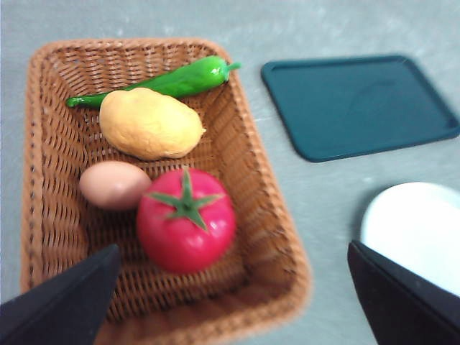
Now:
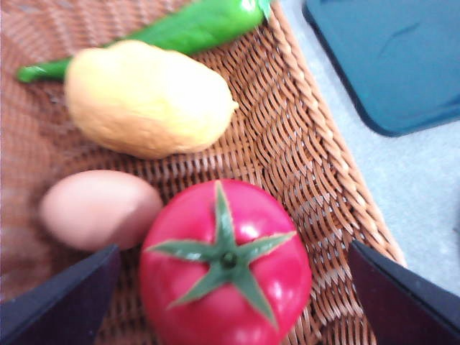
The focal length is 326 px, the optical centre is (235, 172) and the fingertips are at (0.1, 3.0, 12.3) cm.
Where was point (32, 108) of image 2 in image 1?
[74, 124]
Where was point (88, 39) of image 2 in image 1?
[112, 84]
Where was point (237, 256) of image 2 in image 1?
[192, 204]
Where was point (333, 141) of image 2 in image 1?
[259, 154]
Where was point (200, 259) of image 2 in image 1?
[172, 204]
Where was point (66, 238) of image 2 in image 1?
[93, 199]
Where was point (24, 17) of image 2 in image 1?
[75, 68]
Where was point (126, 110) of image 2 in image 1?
[136, 126]
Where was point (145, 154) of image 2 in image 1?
[144, 155]
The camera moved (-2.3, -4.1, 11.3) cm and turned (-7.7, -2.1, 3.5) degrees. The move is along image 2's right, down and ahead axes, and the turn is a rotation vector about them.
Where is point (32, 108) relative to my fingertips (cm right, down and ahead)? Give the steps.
In image 1: (74, 124)
Lens distortion: small
Without the rotation = (74, 124) rotated by (7.7, 2.1, -3.5) degrees = (81, 89)
Shift in x = 81 − 32 = 49 px
Pixels from centre = 81 − 235 = -154 px
Depth = (focal length × move right − pixels from centre × move ahead) / shift = (326 × (-2.3) − (-154) × 11.3) / 49 = (-749.8 − (-1740.2)) / 49 = 990.4 / 49 = 20.2 cm
Right of the camera = (x − centre x) × depth / focal length = (32 − 235) × 20.2 / 326 = -12.6 cm
Down from the camera = (y − centre y) × depth / focal length = (108 − 172) × 20.2 / 326 = -4.0 cm
Offset = (right, down, depth) − fingertips = (-12.6, -4.0, 20.2) − (0.1, 3.0, 12.3) = (-12.7, -7.0, 7.9) cm
Between the fingers? no
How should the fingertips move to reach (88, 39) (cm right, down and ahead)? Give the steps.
In image 1: (112, 84)
Lens distortion: small
Without the rotation = (112, 84) rotated by (7.7, 2.1, -3.5) degrees = (114, 44)
Shift in x = 114 − 88 = 26 px
Pixels from centre = 114 − 235 = -121 px
Depth = (focal length × move right − pixels from centre × move ahead) / shift = (326 × (-2.3) − (-121) × 11.3) / 26 = (-749.8 − (-1367.3)) / 26 = 617.5 / 26 = 23.8 cm
Right of the camera = (x − centre x) × depth / focal length = (88 − 235) × 23.8 / 326 = -10.7 cm
Down from the camera = (y − centre y) × depth / focal length = (39 − 172) × 23.8 / 326 = -9.7 cm
Offset = (right, down, depth) − fingertips = (-10.7, -9.7, 23.8) − (0.1, 3.0, 12.3) = (-10.8, -12.7, 11.5) cm
Between the fingers? no
